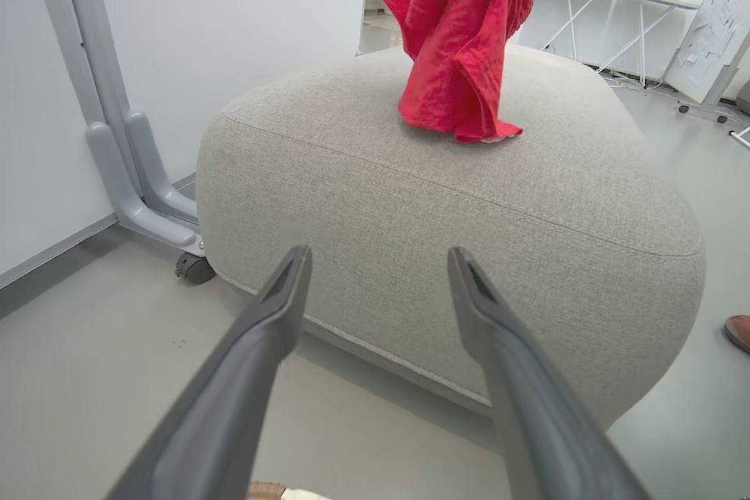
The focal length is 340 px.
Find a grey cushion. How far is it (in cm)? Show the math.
Position in the image: (321, 176)
Opposite edges: (237, 100), (694, 315)
Size in pixels = sqrt((694 - 237)^2 + (315 - 100)^2) = 505 px
Actual size ≈ 49.6 cm
Depth = focal length * actual size / size in pixels = 340 * 49.6 / 505 = 33.4 cm
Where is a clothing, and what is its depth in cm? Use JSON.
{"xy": [456, 32], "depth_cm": 26.1}
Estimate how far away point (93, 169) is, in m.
0.532
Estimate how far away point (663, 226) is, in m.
0.275
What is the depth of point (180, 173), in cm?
70.7
